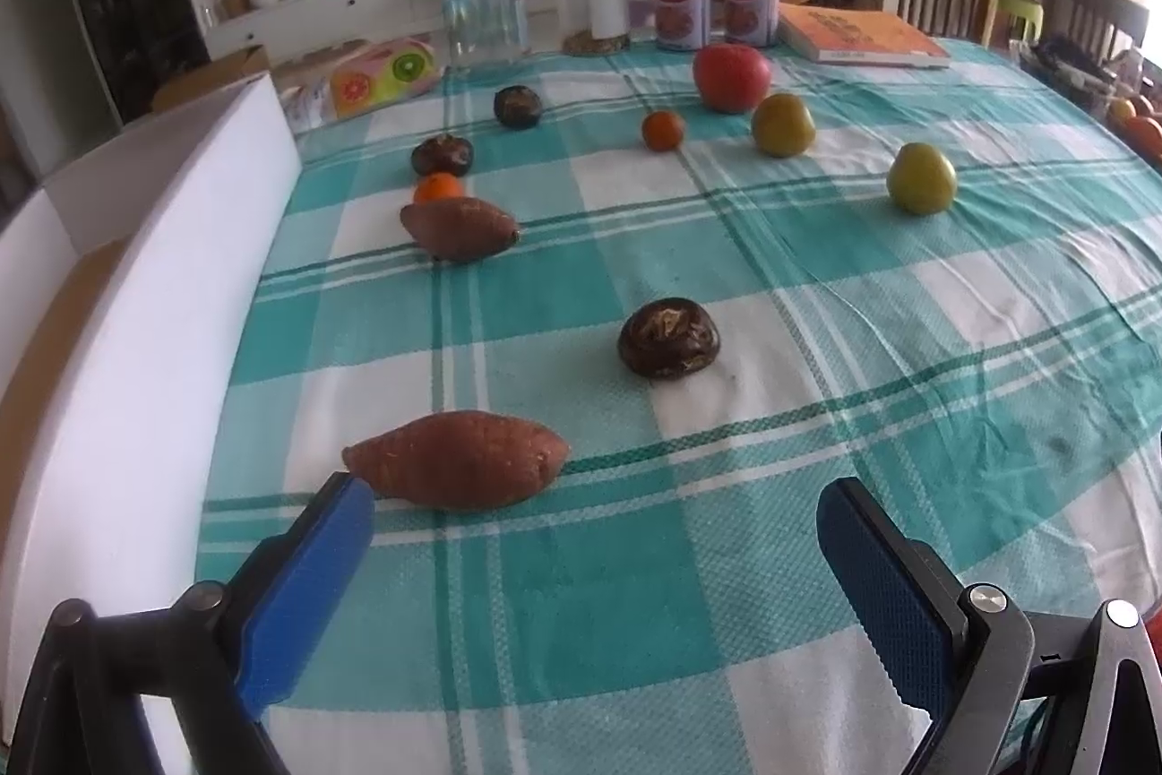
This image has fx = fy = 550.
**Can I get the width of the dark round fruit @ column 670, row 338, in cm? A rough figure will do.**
5 centimeters, roughly.

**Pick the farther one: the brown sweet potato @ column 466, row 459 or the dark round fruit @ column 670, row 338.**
Looks like the dark round fruit.

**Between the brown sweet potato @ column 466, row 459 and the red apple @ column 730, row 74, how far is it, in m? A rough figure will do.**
It comes to 0.37 meters.

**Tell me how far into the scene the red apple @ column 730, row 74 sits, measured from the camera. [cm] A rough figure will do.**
Its depth is about 42 centimeters.

